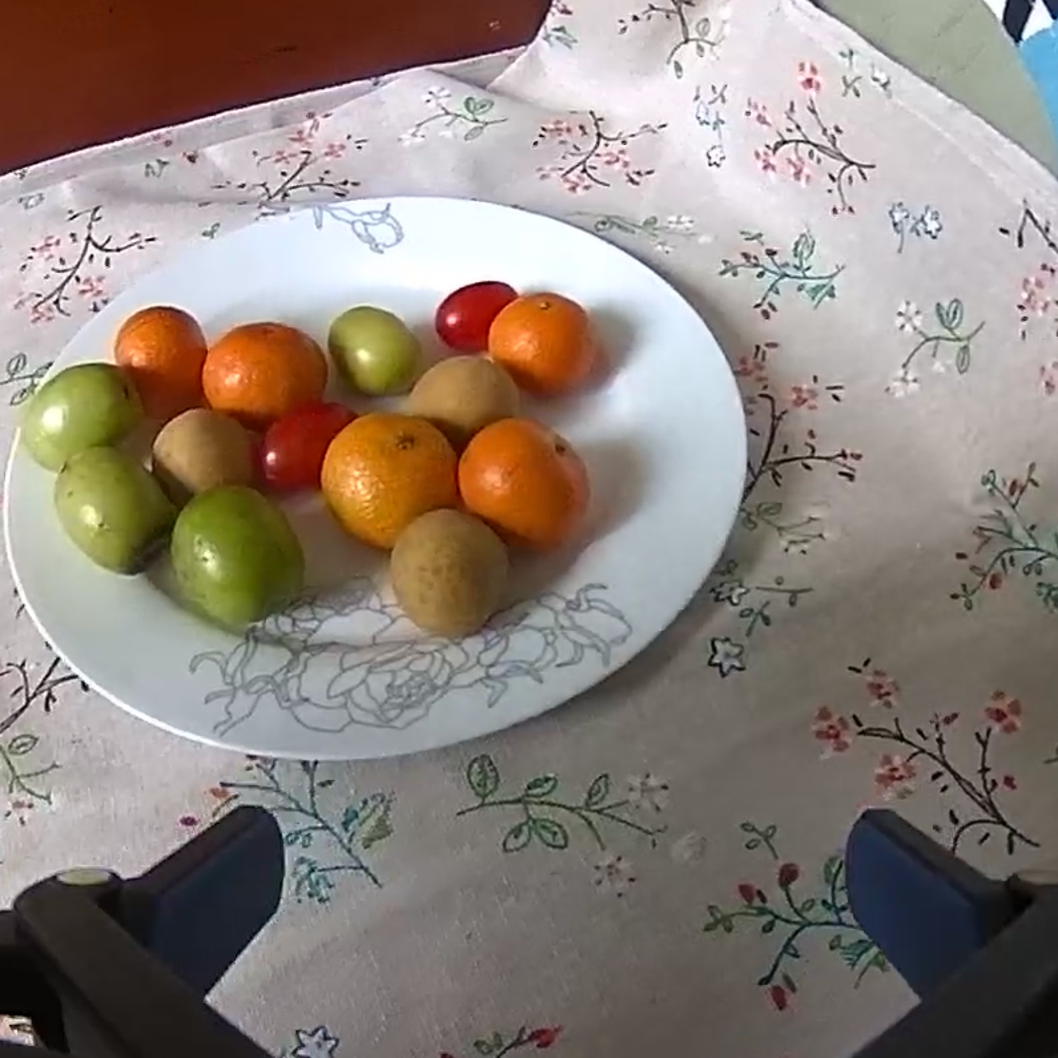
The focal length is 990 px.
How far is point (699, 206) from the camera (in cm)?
34.1
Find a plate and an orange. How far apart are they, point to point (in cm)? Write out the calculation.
Plate: pixel (336, 676), depth: about 21.9 cm
Orange: pixel (387, 471), depth: about 23.0 cm
Offset in the image plane: about 4.8 cm
Depth offset = 23.0 - 21.9 = 1.1 cm
Straight-line distance = sqrt(offset in the image plane^2 + depth offset^2) = sqrt(4.8^2 + 1.1^2) = 4.9 cm
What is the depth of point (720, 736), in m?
0.224
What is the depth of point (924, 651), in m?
0.238
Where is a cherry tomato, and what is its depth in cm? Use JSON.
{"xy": [461, 321], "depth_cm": 28.1}
